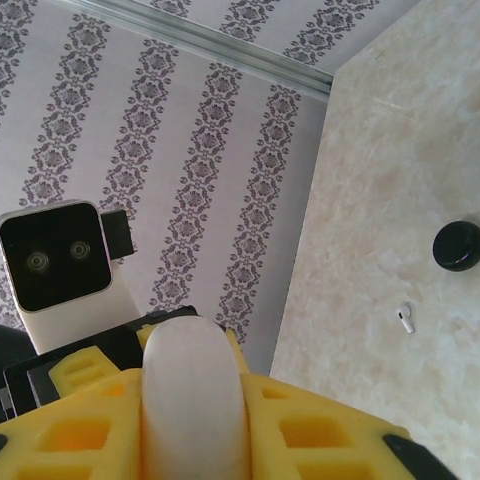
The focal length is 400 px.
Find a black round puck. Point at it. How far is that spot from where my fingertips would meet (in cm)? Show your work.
Where the fingertips would meet: pixel (197, 392), depth ~ 9.3 cm
Black round puck: pixel (458, 245), depth ~ 36.7 cm
Forward = object depth - fingertip depth = 36.7 - 9.3 = 27.4 cm
Right of the fingertips ~ 24.7 cm
Down from the fingertips ~ -3.4 cm
Total distance = sqrt(forward**2 + right**2 + down**2) = sqrt(27.4**2 + 24.7**2 + (-3.4)**2) = 37.0 cm
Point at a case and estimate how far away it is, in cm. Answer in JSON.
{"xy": [190, 395], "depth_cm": 7.3}
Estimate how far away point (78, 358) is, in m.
0.139
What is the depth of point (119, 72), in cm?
74.3
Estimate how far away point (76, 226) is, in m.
0.169
